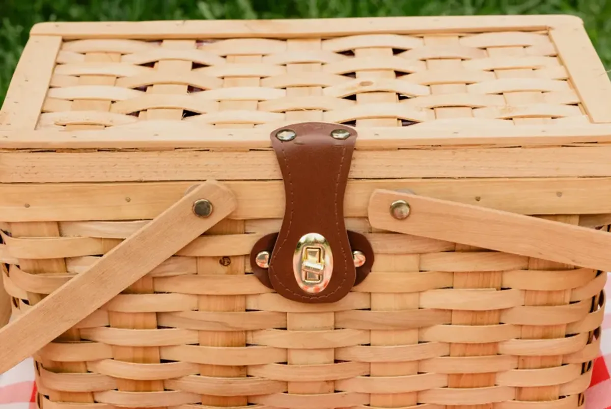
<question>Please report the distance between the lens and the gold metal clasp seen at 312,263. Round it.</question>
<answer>71 cm</answer>
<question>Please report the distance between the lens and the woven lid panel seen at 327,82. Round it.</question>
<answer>77 cm</answer>
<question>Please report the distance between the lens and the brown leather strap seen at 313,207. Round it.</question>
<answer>70 cm</answer>
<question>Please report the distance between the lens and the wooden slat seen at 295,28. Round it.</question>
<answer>83 cm</answer>
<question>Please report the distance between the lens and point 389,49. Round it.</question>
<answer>81 cm</answer>
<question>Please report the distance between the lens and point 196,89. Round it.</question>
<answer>77 cm</answer>
